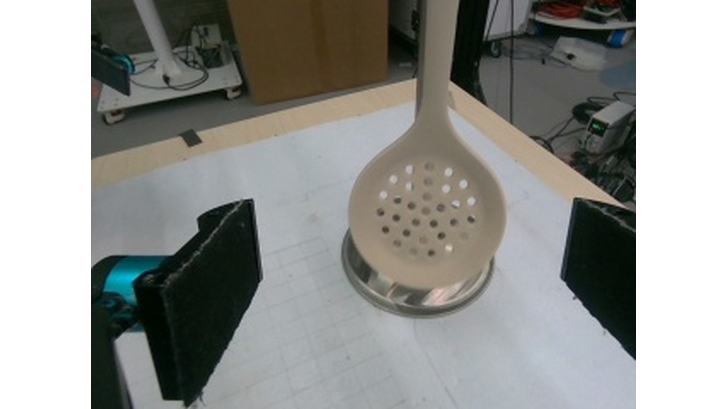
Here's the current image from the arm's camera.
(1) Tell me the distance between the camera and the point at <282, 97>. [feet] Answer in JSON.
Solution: {"result_ft": 6.4}
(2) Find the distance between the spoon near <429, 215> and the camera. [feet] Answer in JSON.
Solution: {"result_ft": 0.8}
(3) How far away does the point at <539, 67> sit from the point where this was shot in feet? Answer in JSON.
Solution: {"result_ft": 7.0}
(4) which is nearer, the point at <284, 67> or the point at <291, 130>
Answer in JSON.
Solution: {"result": "point at <291, 130>"}
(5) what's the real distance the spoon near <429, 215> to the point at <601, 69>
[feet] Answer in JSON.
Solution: {"result_ft": 7.8}
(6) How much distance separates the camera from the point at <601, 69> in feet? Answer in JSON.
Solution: {"result_ft": 6.8}
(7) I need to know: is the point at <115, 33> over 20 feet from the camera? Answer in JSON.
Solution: {"result": false}
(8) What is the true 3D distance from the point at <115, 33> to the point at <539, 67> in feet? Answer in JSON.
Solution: {"result_ft": 8.2}
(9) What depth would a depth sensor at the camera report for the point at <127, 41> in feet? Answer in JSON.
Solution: {"result_ft": 7.3}
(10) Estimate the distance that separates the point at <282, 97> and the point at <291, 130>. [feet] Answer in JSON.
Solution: {"result_ft": 4.9}
